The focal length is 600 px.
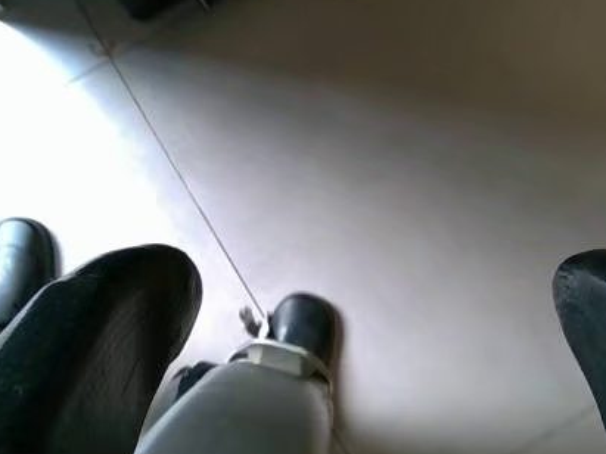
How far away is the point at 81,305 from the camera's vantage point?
0.072 meters

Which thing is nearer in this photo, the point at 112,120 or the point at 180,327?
the point at 180,327

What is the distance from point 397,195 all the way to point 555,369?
24.7 cm

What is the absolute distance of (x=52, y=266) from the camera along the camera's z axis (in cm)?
65.4

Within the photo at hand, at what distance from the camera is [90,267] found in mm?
80

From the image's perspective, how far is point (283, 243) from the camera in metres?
0.631

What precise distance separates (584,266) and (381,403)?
57.8 centimetres

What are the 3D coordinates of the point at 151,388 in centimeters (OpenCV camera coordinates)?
(-2.3, 2.4, 9.1)

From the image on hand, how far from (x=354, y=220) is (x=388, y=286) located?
0.079 metres

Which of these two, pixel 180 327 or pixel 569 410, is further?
pixel 569 410

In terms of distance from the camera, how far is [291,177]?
624mm

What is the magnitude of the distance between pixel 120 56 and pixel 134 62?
0.057 feet

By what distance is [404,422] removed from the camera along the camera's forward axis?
638mm

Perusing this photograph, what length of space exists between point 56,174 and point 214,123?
0.594 feet

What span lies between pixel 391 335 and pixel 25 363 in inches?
23.21

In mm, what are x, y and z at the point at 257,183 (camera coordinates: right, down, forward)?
(-47, -46, 628)

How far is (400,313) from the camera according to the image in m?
0.628

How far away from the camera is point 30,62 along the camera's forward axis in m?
0.639

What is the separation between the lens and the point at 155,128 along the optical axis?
63.4cm

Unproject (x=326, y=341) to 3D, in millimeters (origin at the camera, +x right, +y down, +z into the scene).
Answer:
(26, 118, 617)

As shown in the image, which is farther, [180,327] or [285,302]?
[285,302]
